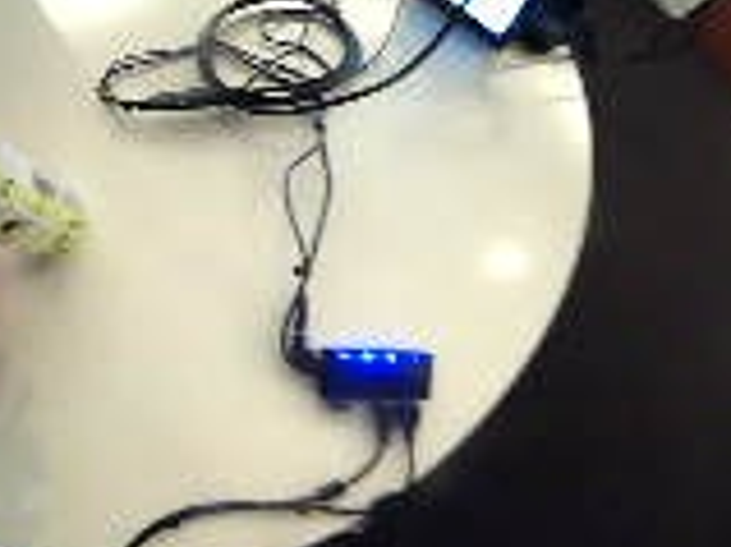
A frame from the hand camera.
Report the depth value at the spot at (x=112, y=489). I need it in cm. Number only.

19.4

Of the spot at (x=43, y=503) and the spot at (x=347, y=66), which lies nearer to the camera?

spot at (x=43, y=503)

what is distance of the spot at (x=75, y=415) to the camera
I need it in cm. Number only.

20.2

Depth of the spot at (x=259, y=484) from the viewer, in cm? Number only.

22.7

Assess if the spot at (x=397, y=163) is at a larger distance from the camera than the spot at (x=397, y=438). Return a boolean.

true

